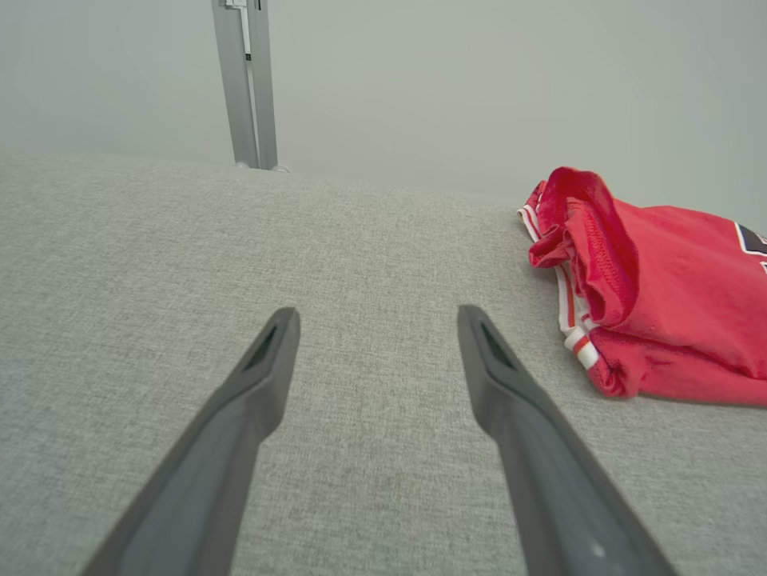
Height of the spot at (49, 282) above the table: 0.00 m
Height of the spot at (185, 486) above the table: 0.08 m
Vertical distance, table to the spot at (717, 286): 0.03 m
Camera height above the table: 0.15 m
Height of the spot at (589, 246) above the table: 0.04 m
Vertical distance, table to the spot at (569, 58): 0.07 m
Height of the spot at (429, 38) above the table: 0.08 m
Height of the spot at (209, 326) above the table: 0.00 m
